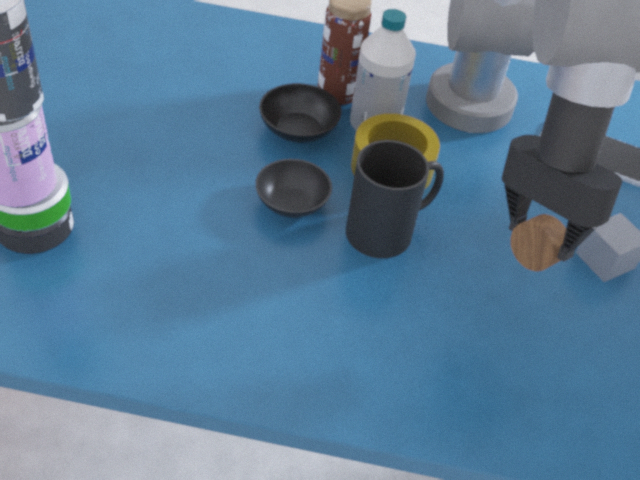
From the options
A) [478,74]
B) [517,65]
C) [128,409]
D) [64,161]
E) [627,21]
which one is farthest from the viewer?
[517,65]

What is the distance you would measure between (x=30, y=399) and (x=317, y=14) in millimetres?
1520

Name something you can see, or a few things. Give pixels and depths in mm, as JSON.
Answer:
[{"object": "bowl", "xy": [293, 187], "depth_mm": 999}, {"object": "mug", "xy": [388, 208], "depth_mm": 877}]

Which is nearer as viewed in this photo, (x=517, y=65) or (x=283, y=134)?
(x=283, y=134)

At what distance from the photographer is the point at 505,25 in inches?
39.33

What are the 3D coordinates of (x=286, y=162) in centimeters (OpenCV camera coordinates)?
(-4.1, -9.5, 99.4)

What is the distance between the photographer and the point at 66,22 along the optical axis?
1195mm

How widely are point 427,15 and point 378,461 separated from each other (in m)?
2.06

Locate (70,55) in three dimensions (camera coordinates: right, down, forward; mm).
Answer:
(-353, -261, 1143)

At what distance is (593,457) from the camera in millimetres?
790

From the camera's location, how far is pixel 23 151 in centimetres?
79.4

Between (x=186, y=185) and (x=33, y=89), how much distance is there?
0.858ft

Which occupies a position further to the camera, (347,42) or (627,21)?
(347,42)

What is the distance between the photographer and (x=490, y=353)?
863mm

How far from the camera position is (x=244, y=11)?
4.125ft

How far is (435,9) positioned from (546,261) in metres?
2.00

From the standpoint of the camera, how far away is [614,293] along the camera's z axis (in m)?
0.94

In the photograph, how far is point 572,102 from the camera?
2.298 ft
